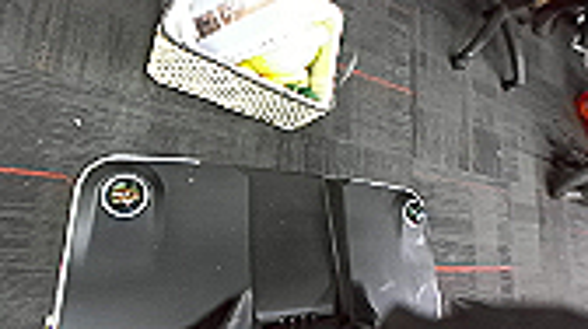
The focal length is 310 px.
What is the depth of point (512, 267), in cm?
135.2
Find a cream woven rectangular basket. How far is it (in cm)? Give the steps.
Location: (183, 68)
Edges: (152, 51), (307, 125)
Apparent span = √((307 - 152)² + (125 - 51)²) = 172 px
Actual span ≈ 37.9 cm
Depth = focal length · actual span / apparent span = 310 · 37.9 / 172 = 68.3 cm
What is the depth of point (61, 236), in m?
0.582
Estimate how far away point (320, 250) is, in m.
0.569
